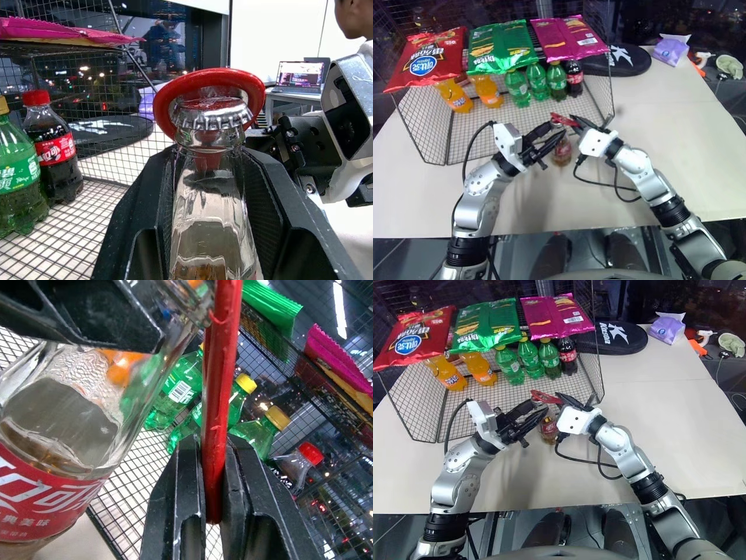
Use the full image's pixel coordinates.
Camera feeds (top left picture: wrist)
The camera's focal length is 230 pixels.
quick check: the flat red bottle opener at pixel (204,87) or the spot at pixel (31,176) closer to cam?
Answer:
the flat red bottle opener at pixel (204,87)
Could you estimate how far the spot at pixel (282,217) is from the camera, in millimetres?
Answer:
60 millimetres
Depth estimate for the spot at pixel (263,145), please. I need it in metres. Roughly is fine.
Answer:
0.17 metres
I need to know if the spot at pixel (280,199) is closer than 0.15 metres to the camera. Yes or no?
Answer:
yes
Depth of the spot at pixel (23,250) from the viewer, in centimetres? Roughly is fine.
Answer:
25 centimetres
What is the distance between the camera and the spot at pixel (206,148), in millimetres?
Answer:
77 millimetres
